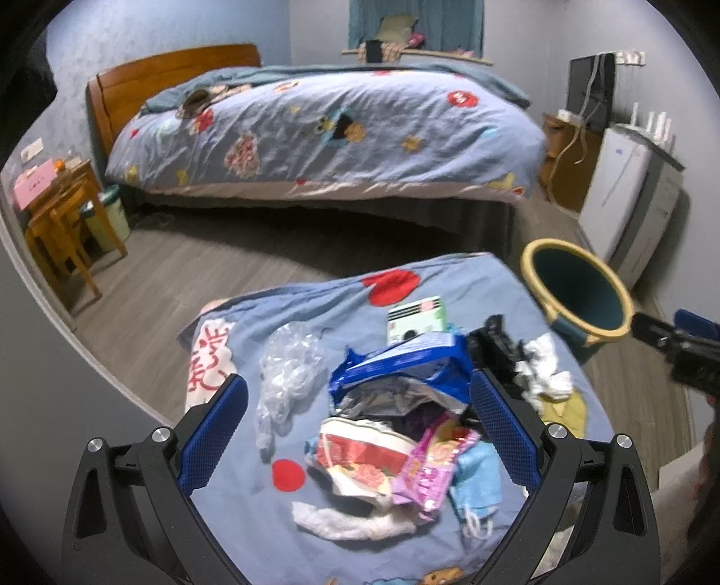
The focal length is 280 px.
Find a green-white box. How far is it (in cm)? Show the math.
Location: (416, 315)
Edge pixels: (387, 326), (445, 312)
Size in the image = sqrt((445 - 387)^2 + (326 - 312)^2) = 60 px
Physical size ≈ 7.6 cm
Depth = focal length * physical size / size in the image = 280 * 7.6 / 60 = 35.5 cm
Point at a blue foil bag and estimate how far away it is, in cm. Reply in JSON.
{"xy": [401, 365], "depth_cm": 24.3}
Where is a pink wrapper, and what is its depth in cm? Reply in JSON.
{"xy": [432, 468], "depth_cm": 20.4}
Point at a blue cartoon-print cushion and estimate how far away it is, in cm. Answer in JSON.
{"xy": [315, 306], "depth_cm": 37.4}
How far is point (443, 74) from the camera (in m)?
0.556
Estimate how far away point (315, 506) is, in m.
0.205
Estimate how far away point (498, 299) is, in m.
0.390
